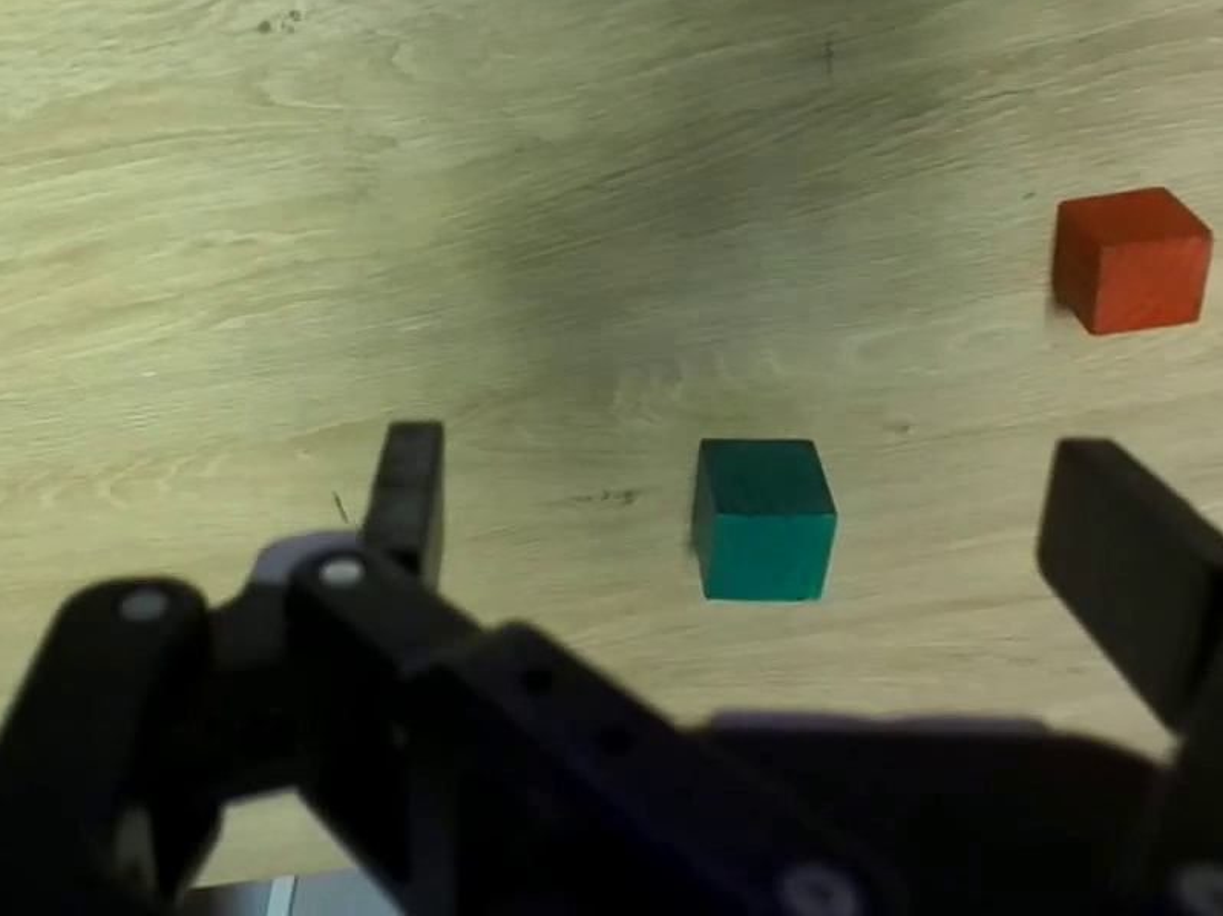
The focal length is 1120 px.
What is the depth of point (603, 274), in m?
0.452
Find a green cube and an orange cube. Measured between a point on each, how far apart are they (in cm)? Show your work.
Green cube: at (765, 512), depth ~ 46.2 cm
Orange cube: at (1133, 239), depth ~ 39.7 cm
Gap in the image plane ~ 15.5 cm
Depth gap = 46.2 - 39.7 = 6.5 cm
Total distance = sqrt(gap in the image plane**2 + depth gap**2) = sqrt(15.5**2 + 6.5**2) = 16.8 cm
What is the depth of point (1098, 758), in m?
0.092
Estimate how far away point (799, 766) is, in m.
0.092
